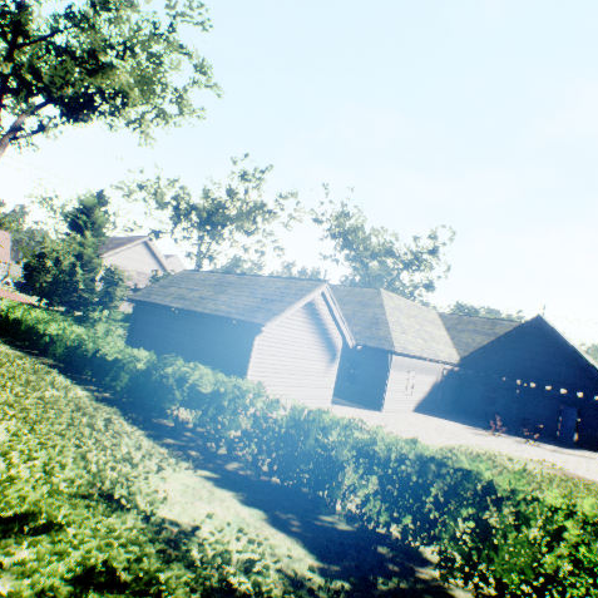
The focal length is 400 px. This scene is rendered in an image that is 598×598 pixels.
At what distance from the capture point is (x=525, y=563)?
17.0 feet

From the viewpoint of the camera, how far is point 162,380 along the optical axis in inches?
496

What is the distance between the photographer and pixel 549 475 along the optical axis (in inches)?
552

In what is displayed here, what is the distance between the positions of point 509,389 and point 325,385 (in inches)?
626

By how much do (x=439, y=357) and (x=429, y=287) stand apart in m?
25.3

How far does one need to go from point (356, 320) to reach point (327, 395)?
885 cm

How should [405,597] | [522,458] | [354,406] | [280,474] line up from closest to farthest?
[405,597], [280,474], [522,458], [354,406]

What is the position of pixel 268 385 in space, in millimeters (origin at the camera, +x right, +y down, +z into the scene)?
(-1113, 3403, 15818)

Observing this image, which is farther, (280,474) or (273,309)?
(273,309)

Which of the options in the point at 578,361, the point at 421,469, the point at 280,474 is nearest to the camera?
the point at 421,469

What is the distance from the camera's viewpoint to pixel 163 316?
20.1 m

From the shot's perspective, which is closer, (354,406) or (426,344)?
(354,406)

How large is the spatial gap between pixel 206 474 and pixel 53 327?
15.3 metres

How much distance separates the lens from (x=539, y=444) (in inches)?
826

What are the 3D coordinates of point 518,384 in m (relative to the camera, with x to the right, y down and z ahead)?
(13.48, 5.27, 23.45)

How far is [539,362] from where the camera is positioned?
25.6 m

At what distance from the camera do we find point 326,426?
346 inches

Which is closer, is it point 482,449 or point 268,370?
point 268,370

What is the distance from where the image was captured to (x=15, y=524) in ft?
16.4

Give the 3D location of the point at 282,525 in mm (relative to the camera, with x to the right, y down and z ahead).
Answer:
(-256, 3939, 6994)

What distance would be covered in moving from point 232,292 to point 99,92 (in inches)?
706

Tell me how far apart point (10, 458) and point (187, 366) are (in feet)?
21.5

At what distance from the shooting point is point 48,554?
4.55 metres
